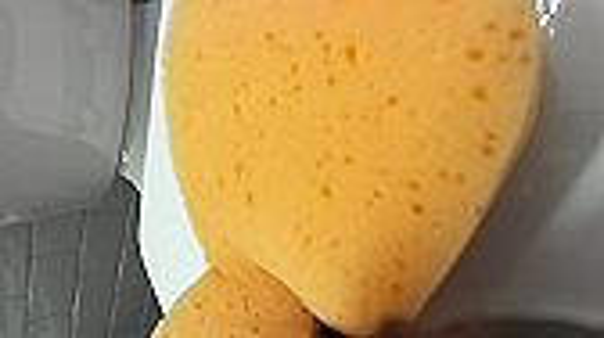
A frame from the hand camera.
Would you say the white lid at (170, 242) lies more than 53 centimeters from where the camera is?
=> Nope
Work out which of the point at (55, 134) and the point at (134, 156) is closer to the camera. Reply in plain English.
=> Between the point at (55, 134) and the point at (134, 156), the one that comes first in depth is the point at (55, 134).
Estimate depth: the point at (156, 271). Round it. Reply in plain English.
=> From the viewpoint of this photo, the point at (156, 271) is 28 centimeters away.
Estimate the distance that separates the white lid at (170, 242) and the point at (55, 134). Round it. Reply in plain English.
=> Measured in 3D, the distance from the white lid at (170, 242) to the point at (55, 134) is 21 centimeters.
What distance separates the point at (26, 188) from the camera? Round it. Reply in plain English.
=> The camera sees the point at (26, 188) at a depth of 36 centimeters.
